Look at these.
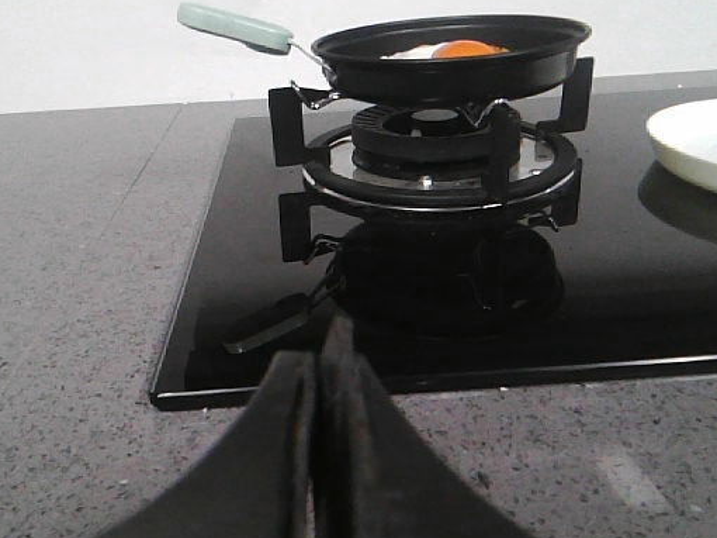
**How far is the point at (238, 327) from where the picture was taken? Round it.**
The depth is 0.29 m.

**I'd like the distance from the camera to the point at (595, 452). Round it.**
That's 0.22 m.

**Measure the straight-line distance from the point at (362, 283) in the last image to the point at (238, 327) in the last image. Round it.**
That's roughly 0.06 m.

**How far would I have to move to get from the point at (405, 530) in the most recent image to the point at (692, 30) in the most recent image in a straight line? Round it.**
Estimated: 0.78 m.

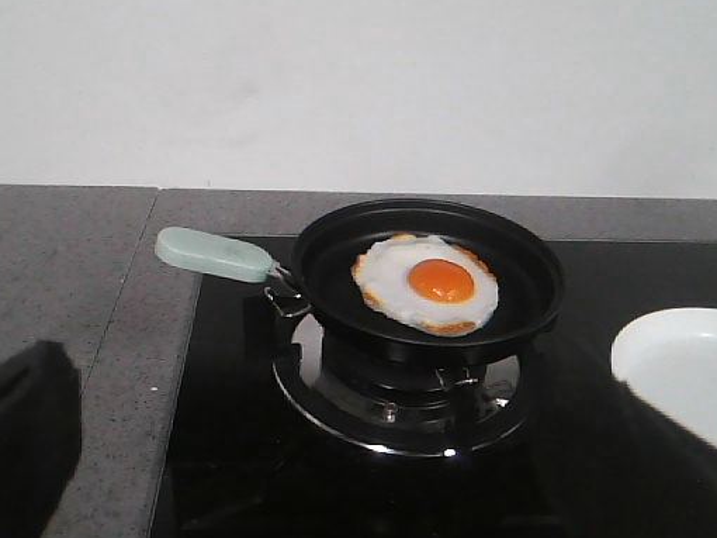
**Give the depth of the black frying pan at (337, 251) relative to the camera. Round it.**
Close to 0.46 m.

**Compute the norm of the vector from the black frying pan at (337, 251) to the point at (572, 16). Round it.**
The distance is about 0.34 m.

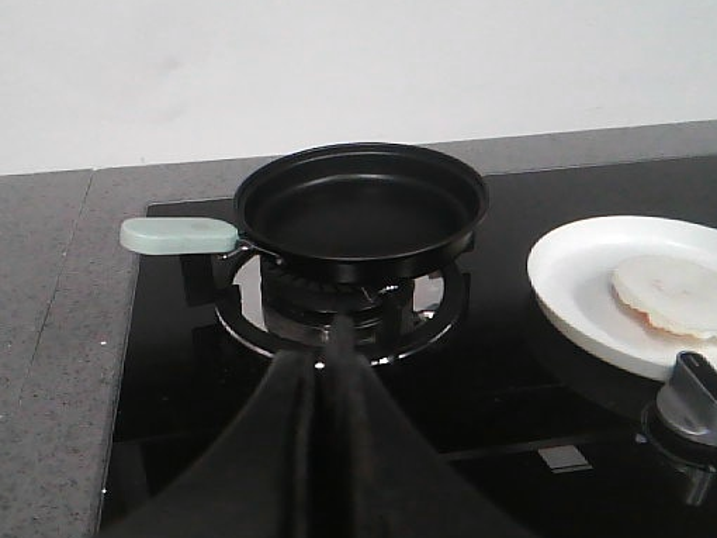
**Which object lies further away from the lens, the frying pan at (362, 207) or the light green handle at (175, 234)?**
The frying pan, it's more distant.

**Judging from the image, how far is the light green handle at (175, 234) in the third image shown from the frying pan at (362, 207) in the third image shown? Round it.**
~0.17 m

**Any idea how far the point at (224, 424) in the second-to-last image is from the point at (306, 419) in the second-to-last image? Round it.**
approx 0.05 m

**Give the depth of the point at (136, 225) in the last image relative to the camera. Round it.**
The depth is 0.36 m.

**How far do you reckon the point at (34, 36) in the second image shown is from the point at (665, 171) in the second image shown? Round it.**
That's roughly 0.62 m.

